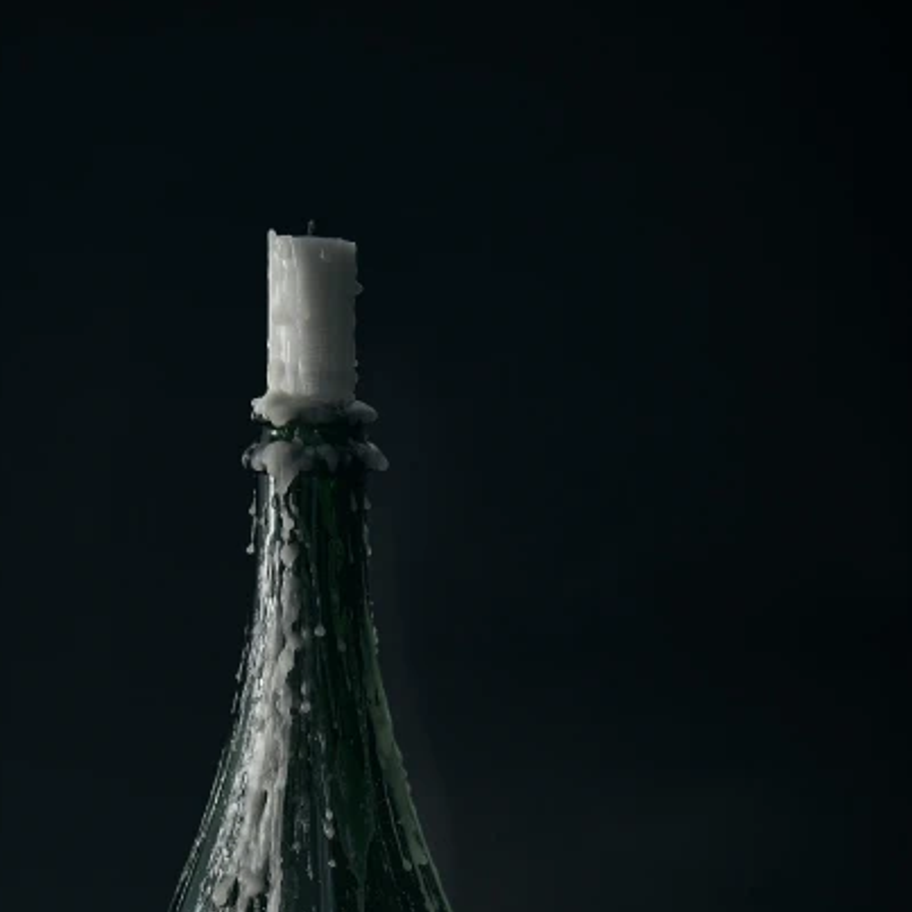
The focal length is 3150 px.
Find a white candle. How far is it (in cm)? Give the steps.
Pixel: (308, 327)
Edges: (304, 417), (315, 236)
Size in pixels = sqrt((315 - 304)**2 + (417 - 236)**2) = 181 px
Actual size ~ 4.9 cm
Depth = focal length * actual size / size in pixels = 3150 * 4.9 / 181 = 85.3 cm
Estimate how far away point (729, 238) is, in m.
0.99
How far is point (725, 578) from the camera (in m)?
0.99
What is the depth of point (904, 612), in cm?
98.3
